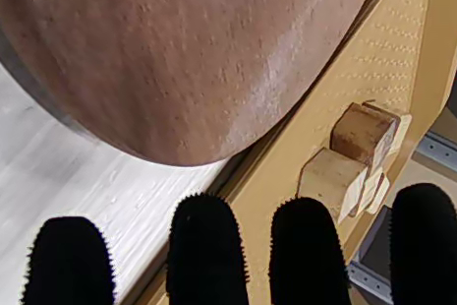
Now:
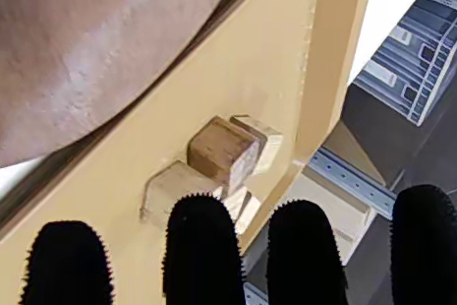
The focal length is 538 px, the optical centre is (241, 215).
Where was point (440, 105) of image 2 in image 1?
out of view
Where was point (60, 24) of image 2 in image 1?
[270, 28]
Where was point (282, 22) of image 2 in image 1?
[405, 7]
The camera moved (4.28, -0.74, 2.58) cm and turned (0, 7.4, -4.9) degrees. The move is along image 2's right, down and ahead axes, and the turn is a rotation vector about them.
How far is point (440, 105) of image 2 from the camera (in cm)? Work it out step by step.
Match in image 1: out of view, so can't triangulate
Depth by eye: about 62.5 cm
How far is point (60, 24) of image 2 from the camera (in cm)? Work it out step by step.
Match in image 1: (270, 28)
Lens distortion: small
Corrected for the turn = (270, 28) rotated by (0, -7.4, 4.9) degrees = (216, 28)
Shift in x = 216 - 60 = 156 px
Pixels from centre = 216 - 241 = -25 px
Depth = (focal length * move right - pixels from centre * move ahead) / shift = (538 * 4.28 - (-25) * 2.58) / 156 = (2302.64 - (-64.5)) / 156 = 2367.14 / 156 = 15.2 cm
